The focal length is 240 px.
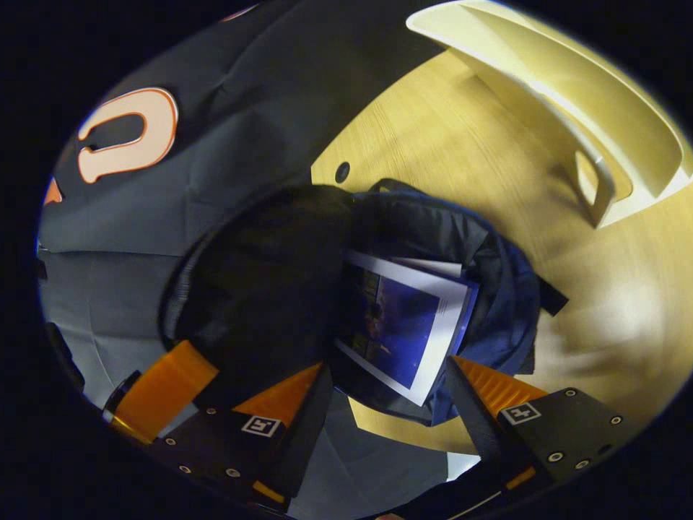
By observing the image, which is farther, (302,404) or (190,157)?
(190,157)

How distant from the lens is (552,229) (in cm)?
18.0

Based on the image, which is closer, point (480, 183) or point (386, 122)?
point (480, 183)

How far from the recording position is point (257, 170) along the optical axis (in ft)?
1.915

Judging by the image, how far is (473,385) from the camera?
9.3 cm

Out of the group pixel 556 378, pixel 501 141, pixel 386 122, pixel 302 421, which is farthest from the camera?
pixel 386 122

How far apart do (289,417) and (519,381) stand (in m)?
0.116

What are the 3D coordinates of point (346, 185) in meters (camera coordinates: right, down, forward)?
(-0.001, -0.173, 0.469)

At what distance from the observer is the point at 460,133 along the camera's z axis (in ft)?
0.862

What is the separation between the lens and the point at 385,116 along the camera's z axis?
14.69 inches

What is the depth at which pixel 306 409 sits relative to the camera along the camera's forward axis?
8.8 centimetres

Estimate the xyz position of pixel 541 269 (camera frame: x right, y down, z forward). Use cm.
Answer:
(20.5, 0.5, 18.9)

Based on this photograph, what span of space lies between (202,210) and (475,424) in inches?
28.40

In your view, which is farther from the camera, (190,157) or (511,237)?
(190,157)

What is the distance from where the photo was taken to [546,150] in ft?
0.557

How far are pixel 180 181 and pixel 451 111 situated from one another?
0.605m

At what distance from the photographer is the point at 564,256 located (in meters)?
0.169

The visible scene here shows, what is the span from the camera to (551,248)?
0.595 ft

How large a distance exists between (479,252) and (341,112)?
0.499 meters

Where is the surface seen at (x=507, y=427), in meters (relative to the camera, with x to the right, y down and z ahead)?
(0.059, 0.069, 0.050)

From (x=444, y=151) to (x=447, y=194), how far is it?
7.7 cm

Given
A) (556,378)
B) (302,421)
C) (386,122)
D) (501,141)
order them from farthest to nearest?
(386,122) → (501,141) → (556,378) → (302,421)

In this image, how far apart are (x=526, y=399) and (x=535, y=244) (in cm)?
20.3
